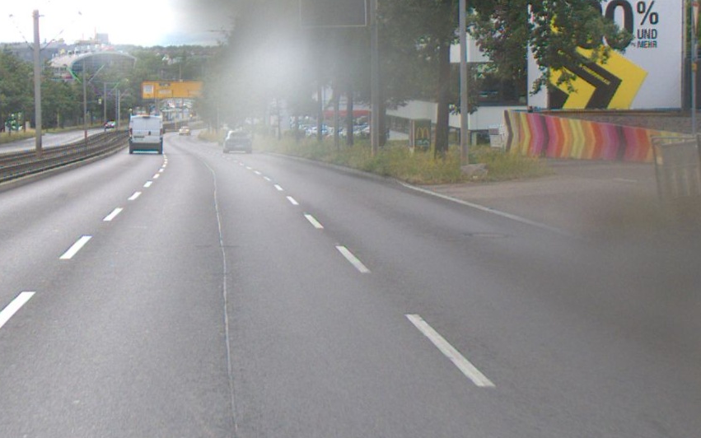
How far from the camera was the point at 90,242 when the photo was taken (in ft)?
55.0

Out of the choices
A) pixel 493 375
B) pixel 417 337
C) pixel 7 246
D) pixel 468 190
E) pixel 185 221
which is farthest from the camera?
pixel 468 190

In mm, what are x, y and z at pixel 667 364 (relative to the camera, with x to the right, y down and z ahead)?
(2026, 881, 8879)

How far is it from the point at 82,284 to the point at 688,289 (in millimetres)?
5665

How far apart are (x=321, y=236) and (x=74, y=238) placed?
3322mm

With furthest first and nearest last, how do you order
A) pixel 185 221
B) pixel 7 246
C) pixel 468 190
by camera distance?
pixel 468 190, pixel 185 221, pixel 7 246

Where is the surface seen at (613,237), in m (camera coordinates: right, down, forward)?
(3.41, 0.22, 17.83)

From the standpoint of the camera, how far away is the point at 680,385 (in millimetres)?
8195

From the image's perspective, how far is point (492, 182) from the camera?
31964 millimetres

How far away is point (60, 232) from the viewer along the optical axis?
59.3 ft

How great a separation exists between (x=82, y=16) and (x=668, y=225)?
2182 inches

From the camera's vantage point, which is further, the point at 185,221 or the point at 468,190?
the point at 468,190

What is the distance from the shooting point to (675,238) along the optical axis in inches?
626

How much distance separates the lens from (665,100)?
49.1 metres

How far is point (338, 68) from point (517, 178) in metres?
30.1

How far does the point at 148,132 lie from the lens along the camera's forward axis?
7875cm

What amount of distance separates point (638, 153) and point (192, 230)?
71.0ft

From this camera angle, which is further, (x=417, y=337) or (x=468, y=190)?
(x=468, y=190)

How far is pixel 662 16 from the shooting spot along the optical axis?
160 feet

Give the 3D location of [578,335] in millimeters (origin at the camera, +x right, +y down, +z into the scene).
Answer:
(1663, 806, 10064)

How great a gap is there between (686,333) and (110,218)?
12.3 metres

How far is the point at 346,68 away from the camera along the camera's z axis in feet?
190
